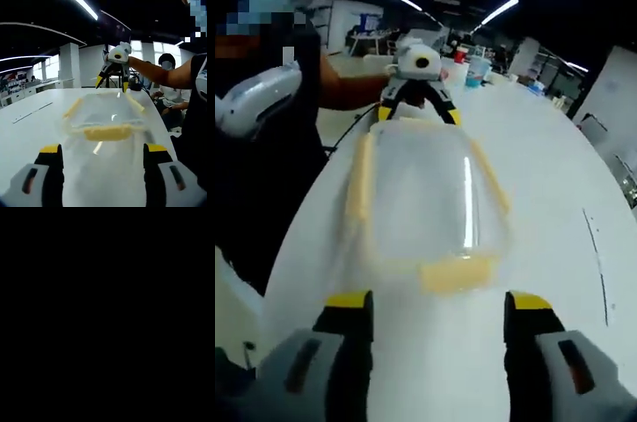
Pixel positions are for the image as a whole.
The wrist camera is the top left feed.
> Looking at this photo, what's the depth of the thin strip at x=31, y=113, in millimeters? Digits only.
359
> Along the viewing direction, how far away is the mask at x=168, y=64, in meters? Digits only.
0.710
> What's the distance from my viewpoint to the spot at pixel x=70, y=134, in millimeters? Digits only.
226
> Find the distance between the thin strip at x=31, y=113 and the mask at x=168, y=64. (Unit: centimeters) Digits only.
119.5
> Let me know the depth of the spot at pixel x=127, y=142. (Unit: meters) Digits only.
0.193
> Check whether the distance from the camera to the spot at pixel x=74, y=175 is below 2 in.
no
